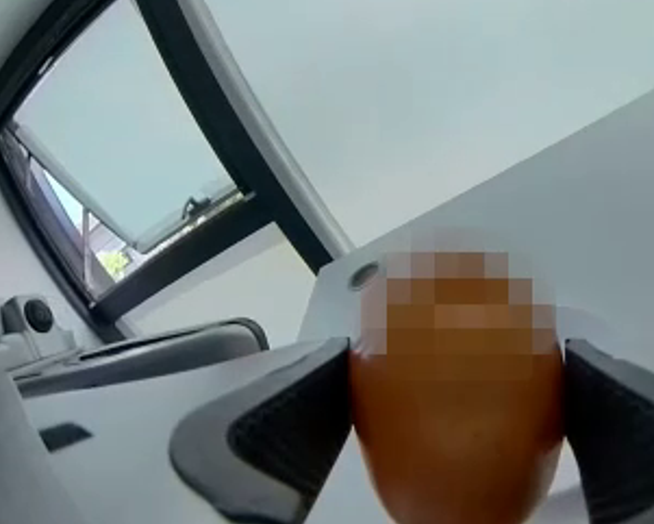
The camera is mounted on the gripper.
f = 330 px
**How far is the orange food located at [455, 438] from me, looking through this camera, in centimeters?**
8.1 cm

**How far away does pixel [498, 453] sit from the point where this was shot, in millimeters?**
78 mm

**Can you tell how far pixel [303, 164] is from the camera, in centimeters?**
93.0 cm

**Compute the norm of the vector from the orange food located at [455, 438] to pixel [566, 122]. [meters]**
1.037 m

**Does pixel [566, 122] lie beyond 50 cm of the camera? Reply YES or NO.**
YES

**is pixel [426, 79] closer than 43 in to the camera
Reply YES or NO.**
YES

